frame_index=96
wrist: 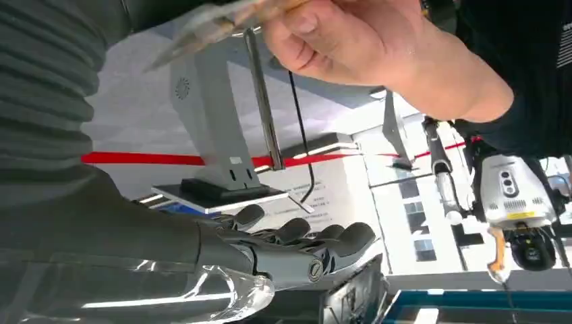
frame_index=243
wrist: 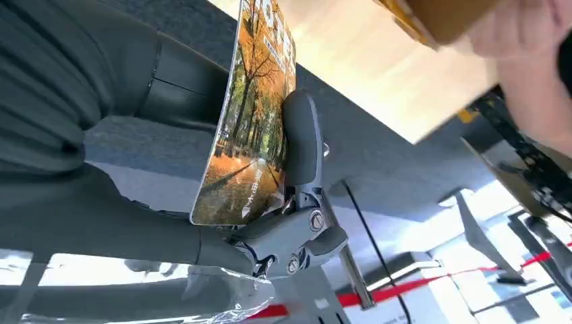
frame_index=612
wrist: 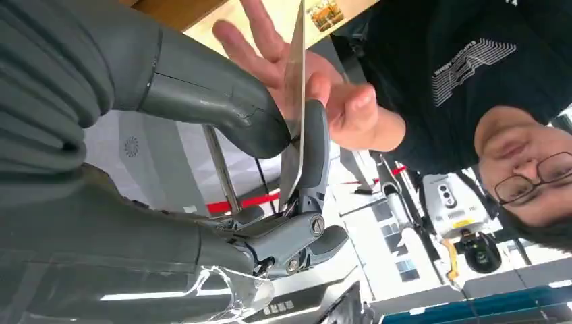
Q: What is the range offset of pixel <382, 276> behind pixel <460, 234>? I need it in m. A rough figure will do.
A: Roughly 3.9m.
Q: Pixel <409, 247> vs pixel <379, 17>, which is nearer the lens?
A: Pixel <379, 17>.
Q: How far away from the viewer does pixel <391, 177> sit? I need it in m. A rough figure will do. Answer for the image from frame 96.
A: Roughly 5.6m.
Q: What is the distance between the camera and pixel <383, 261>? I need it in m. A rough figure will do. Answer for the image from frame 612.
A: Roughly 5.5m.
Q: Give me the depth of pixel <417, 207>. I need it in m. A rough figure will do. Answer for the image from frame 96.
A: Roughly 5.3m.
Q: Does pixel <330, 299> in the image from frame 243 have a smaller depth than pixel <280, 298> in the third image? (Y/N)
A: Y.
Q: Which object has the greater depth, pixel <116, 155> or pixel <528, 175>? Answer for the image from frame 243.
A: Pixel <528, 175>.
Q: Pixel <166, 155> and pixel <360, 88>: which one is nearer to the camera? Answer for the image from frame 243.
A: Pixel <360, 88>.
